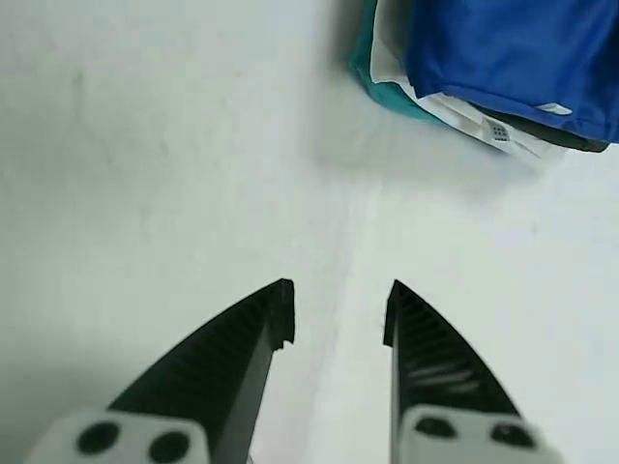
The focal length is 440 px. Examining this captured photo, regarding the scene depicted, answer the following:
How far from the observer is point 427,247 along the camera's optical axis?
11.93 inches

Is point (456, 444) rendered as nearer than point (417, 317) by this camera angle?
Yes

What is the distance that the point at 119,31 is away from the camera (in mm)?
275

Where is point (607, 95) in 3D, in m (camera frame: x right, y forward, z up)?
(0.157, 0.227, 0.068)

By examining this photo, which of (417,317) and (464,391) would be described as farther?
(417,317)

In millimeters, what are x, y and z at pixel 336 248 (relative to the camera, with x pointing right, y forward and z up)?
(21, 292, -15)

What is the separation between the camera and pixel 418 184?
30.3cm

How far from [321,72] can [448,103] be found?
0.086 meters

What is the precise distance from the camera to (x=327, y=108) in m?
0.295

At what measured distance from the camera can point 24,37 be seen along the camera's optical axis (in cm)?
26.6

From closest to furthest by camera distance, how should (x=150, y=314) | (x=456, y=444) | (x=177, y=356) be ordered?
1. (x=456, y=444)
2. (x=177, y=356)
3. (x=150, y=314)

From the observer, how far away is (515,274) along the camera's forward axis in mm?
314

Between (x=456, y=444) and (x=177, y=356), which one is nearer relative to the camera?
(x=456, y=444)

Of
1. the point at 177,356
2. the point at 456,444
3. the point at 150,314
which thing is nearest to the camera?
the point at 456,444

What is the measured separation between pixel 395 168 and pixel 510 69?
0.098 metres

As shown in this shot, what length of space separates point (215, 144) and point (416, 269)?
15.8 centimetres

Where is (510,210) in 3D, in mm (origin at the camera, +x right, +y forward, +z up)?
(147, 315, 11)

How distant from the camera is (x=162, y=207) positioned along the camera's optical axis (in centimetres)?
27.5

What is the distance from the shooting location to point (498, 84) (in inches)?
8.76

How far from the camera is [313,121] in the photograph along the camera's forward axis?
29.3 centimetres

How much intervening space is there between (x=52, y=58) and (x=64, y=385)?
7.75 inches

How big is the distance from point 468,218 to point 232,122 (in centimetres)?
17.5

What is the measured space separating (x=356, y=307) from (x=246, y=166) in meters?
0.118
